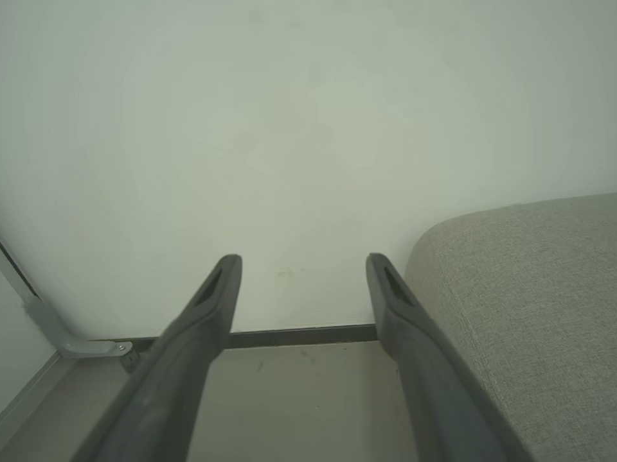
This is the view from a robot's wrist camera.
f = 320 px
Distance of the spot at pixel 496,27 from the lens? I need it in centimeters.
42.3

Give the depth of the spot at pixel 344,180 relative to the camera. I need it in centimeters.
55.6

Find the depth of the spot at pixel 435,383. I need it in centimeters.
6.2

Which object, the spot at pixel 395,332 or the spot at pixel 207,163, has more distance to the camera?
spot at pixel 207,163

